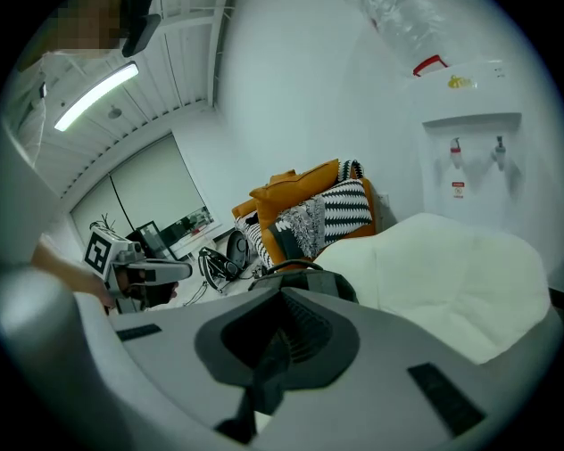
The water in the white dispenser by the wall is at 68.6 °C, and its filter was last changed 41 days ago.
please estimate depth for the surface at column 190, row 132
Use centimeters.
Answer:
It's 211.2 cm away.
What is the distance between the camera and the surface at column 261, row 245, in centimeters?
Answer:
About 84.6 cm.
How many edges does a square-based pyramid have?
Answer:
Eight edges
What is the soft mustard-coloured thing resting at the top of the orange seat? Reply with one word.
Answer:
Cushion
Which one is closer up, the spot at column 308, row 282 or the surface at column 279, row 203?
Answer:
That would be the spot at column 308, row 282.
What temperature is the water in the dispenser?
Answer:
68.6 °C
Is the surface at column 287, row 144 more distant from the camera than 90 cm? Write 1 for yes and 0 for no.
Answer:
1
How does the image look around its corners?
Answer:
Dark, with a rounded fisheye edge
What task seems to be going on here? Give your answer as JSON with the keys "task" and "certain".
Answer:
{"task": "handling a large cream-white cloth or sheet with a hand-held gripper", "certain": false}
